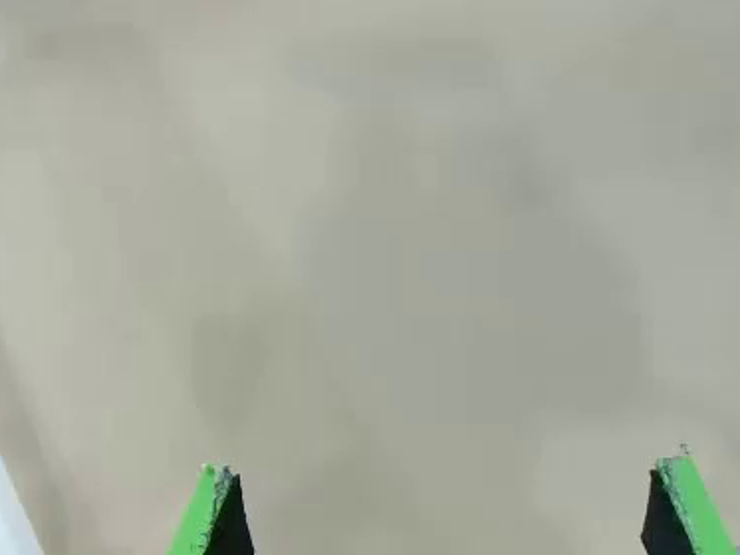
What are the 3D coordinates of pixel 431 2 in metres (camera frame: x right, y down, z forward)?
(0.022, -0.106, 0.263)

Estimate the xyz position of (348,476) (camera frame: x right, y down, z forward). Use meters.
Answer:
(-0.008, 0.070, 0.246)

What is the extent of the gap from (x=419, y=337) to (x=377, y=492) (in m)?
0.056

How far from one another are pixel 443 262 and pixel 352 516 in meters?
0.095

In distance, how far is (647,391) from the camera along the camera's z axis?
22.7 centimetres

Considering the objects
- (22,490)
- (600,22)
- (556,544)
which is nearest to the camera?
(556,544)

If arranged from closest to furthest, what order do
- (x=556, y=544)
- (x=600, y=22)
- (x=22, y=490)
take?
(x=556, y=544), (x=600, y=22), (x=22, y=490)

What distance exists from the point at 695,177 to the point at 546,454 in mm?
110

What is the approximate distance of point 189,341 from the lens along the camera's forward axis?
0.266 meters

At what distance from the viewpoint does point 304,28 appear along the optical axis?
0.897 feet

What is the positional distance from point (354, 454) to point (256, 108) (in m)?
0.136

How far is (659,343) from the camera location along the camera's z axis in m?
0.228

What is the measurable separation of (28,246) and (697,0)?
29.0cm

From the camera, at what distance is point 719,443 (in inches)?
8.63

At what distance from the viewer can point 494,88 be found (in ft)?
0.830

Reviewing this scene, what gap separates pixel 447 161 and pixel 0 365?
0.207m

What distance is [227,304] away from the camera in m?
0.264

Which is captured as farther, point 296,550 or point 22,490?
point 22,490

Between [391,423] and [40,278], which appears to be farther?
[40,278]

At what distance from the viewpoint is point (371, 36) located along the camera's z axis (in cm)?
26.6

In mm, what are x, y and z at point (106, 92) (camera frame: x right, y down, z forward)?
(-115, -79, 290)

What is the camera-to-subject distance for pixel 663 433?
0.224m
